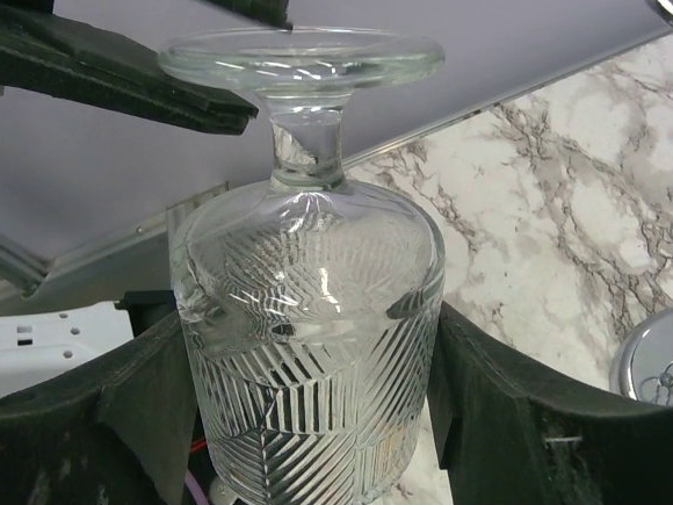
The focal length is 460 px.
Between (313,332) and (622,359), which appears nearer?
(313,332)

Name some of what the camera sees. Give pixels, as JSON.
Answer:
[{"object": "wine glass", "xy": [315, 366]}]

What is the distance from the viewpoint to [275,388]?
0.309ft

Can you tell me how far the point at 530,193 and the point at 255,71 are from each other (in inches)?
18.16

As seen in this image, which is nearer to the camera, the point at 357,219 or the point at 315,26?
the point at 357,219

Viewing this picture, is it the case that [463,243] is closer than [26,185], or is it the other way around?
[463,243]

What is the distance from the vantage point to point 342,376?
0.094 metres

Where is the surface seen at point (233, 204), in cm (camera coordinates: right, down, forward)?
(-2.3, -1.1, 10.2)

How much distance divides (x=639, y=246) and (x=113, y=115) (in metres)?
0.561

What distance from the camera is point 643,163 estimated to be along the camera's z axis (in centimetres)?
46.4

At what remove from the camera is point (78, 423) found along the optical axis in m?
0.073

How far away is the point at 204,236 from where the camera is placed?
9.8 centimetres

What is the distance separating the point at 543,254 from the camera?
1.446 feet

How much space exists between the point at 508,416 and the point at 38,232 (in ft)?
2.222

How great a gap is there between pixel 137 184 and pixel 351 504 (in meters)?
0.560

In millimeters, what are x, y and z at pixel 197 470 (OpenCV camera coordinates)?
(-124, 196, 406)

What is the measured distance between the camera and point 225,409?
0.103m

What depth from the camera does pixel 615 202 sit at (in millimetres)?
449
